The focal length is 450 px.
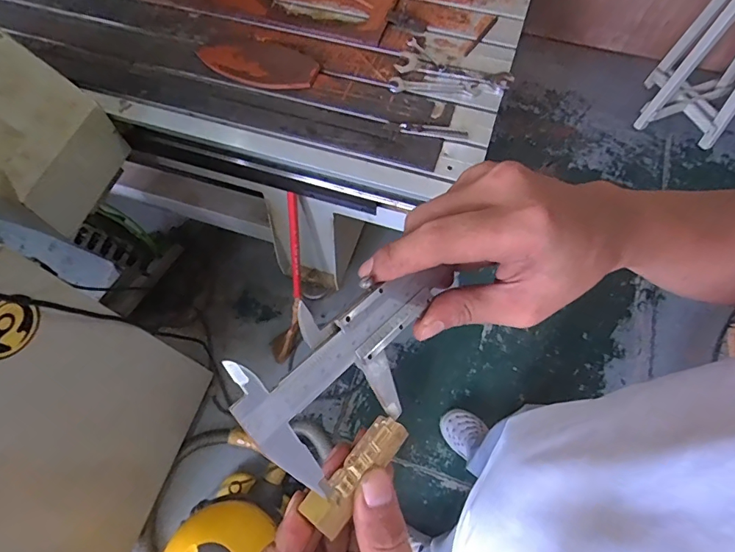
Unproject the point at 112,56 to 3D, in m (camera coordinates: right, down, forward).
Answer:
(-0.587, -0.504, 1.026)

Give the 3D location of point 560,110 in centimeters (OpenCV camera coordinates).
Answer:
(81.0, -69.3, 187.5)

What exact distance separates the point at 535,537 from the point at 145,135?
107.6cm

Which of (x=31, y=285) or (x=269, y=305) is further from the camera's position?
(x=269, y=305)

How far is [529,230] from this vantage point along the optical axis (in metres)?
0.189

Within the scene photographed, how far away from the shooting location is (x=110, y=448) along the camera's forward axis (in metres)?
1.013

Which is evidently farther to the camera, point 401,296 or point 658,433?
point 658,433

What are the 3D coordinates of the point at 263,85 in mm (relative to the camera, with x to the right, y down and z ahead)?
(-229, -420, 984)

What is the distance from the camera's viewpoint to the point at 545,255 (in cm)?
19.8

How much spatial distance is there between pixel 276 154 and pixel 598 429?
0.798 m

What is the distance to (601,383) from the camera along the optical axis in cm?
144.0

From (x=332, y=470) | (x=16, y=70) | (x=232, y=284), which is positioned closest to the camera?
(x=332, y=470)

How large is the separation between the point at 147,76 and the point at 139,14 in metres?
0.226

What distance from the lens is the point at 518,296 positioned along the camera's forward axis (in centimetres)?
22.3

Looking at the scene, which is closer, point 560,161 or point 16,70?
point 16,70

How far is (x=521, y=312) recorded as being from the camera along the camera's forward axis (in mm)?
226

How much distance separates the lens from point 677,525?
24.0 cm

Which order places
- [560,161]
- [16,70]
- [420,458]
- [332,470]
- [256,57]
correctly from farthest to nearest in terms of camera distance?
[560,161], [420,458], [256,57], [16,70], [332,470]

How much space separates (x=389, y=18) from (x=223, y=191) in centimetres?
71.2

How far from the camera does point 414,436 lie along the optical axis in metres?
1.363

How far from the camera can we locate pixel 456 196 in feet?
0.688

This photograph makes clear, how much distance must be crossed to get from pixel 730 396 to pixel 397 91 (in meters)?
0.848

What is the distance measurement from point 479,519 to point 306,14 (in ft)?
3.609
